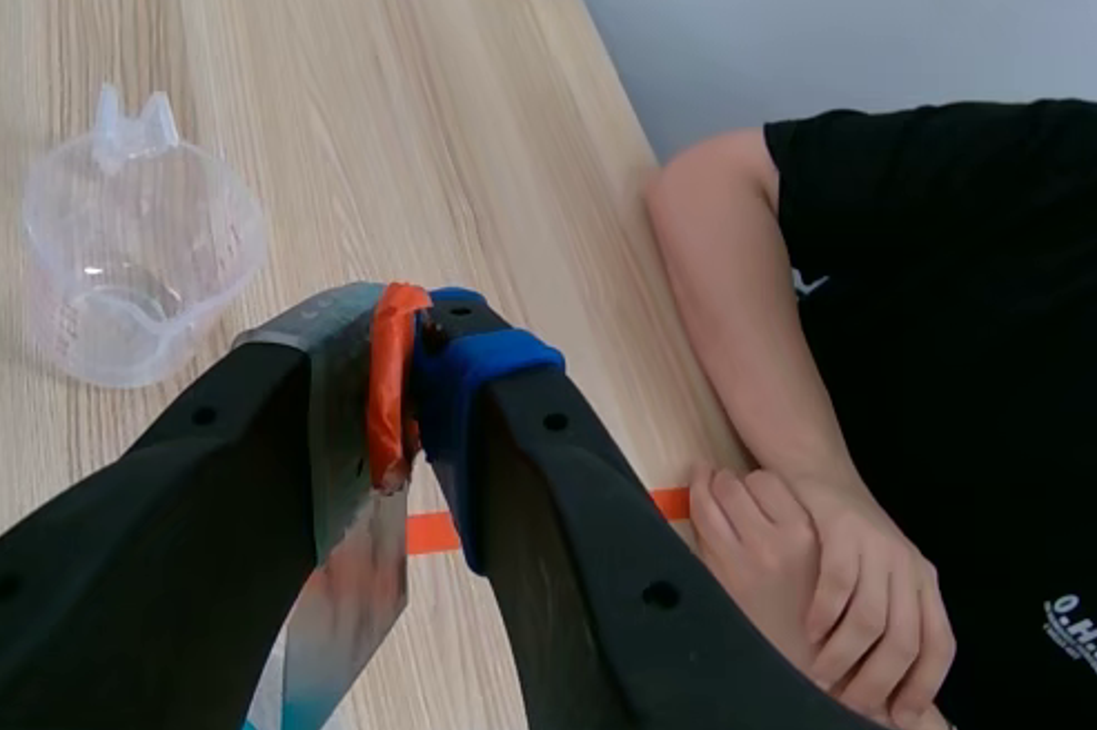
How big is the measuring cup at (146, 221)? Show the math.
Actual size: about 10.9 cm
Edges: (38, 343), (207, 153)
Size in the image = sqrt((207 - 38)^2 + (343 - 153)^2) = 254 px
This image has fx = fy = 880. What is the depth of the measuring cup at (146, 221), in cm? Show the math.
Distance from the camera = focal length * actual size / size in the image = 880 * 10.9 / 254 = 37.8 cm
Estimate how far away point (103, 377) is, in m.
0.378
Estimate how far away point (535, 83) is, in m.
0.711
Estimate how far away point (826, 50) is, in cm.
84.2
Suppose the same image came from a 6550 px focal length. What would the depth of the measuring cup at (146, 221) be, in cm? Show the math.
Distance from the camera = focal length * actual size / size in the image = 6550 * 10.9 / 254 = 281.1 cm
